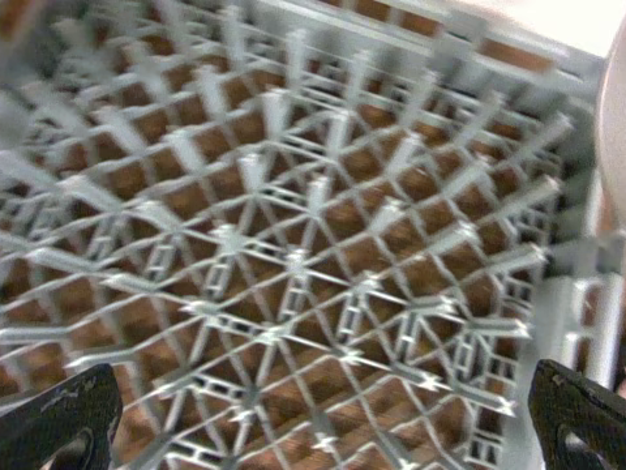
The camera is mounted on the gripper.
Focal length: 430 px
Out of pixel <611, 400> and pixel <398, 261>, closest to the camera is pixel <611, 400>.
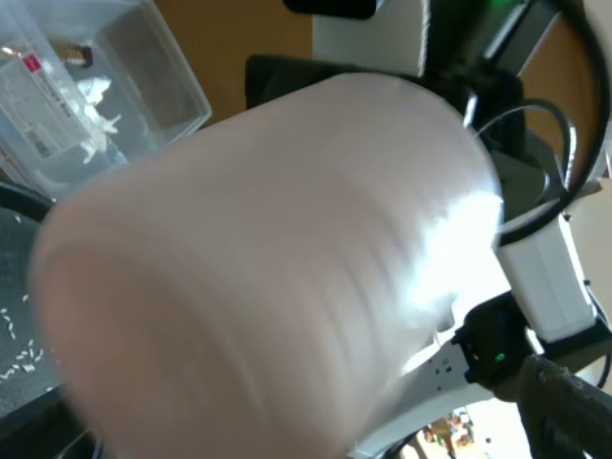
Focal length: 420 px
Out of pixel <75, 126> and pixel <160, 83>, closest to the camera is pixel <75, 126>.
